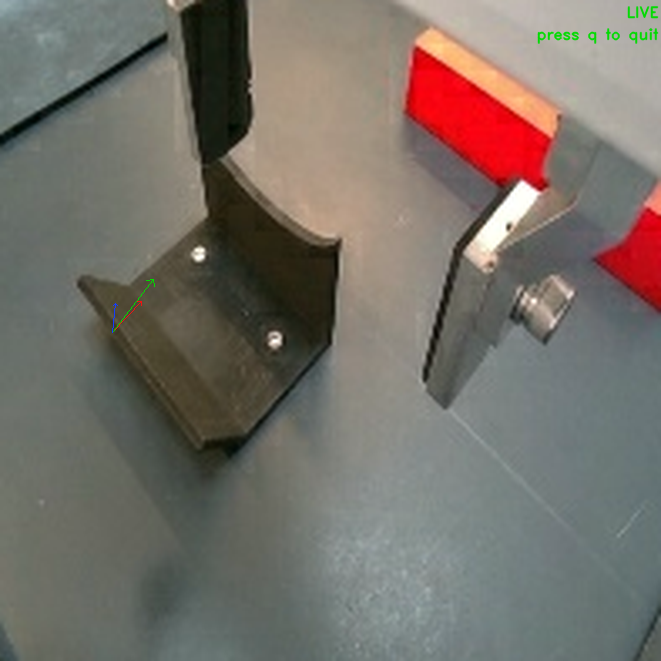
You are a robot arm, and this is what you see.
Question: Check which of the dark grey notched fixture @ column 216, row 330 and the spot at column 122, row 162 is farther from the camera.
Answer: the spot at column 122, row 162

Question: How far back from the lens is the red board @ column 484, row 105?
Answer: 39.8 cm

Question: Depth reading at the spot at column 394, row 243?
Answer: 38.8 cm

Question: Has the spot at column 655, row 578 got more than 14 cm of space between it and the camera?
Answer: yes

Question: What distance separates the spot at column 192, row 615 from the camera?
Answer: 26.6 cm

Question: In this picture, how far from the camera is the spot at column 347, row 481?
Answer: 30.5 cm

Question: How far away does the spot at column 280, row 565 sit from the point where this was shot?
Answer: 28.0 cm

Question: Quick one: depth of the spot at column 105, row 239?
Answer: 37.4 cm

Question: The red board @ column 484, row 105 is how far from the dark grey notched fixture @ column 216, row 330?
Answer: 23.5 cm

